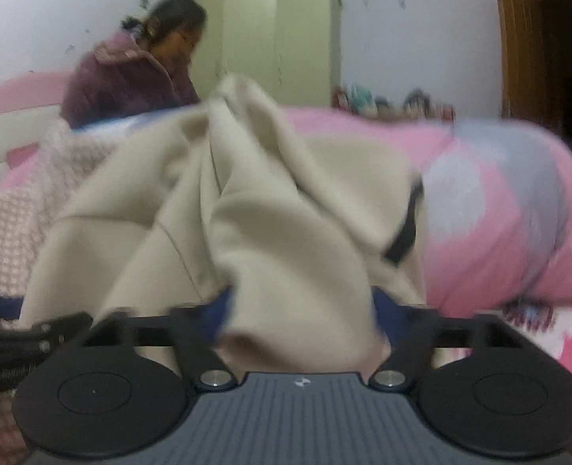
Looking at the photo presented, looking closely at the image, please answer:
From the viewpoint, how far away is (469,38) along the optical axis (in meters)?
1.436

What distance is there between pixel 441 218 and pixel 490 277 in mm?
93

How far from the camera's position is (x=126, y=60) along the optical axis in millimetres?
568

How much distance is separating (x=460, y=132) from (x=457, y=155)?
0.308 feet

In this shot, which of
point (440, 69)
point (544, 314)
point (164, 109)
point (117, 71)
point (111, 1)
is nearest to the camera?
point (544, 314)

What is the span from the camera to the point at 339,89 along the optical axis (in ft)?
5.824

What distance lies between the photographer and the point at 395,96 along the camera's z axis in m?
1.828

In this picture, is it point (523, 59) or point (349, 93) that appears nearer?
point (523, 59)

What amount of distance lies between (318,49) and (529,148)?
63.68 inches

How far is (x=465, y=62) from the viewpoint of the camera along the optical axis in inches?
59.92

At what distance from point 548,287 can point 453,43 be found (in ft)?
6.527

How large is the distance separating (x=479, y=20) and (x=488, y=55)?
283 mm

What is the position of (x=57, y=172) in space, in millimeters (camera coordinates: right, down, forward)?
(-257, -64, 254)

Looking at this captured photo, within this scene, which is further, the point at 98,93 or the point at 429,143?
the point at 98,93

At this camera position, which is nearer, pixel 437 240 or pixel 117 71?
pixel 437 240

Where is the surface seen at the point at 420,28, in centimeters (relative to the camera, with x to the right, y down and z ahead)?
(93.0, -143.8, 156.5)

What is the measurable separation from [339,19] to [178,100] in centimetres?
162.9

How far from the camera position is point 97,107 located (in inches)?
23.05

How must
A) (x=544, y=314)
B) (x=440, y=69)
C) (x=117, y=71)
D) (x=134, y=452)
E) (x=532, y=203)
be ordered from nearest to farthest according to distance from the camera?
(x=134, y=452), (x=532, y=203), (x=544, y=314), (x=117, y=71), (x=440, y=69)

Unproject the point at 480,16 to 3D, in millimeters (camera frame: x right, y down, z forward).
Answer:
(1360, -1527, 1330)

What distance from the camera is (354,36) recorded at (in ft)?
5.781

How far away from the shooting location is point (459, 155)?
0.329 m

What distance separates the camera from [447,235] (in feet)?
0.908
